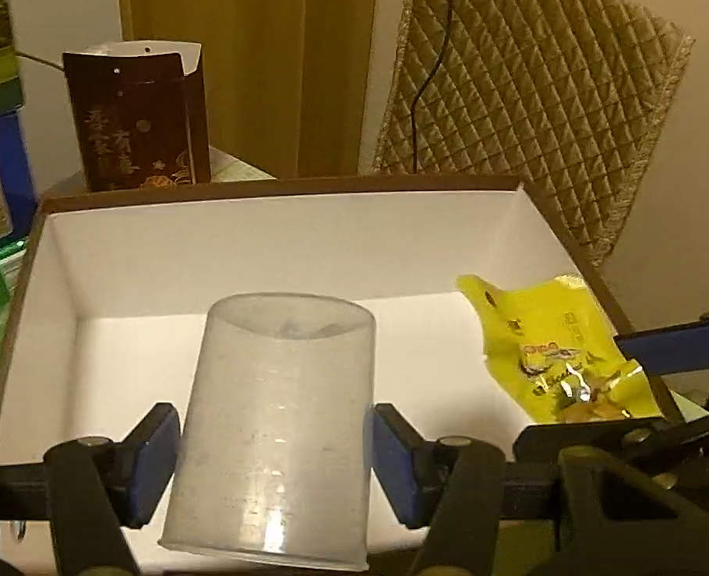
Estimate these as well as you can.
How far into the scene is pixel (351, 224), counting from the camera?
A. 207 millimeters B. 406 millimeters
B
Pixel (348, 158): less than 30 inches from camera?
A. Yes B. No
B
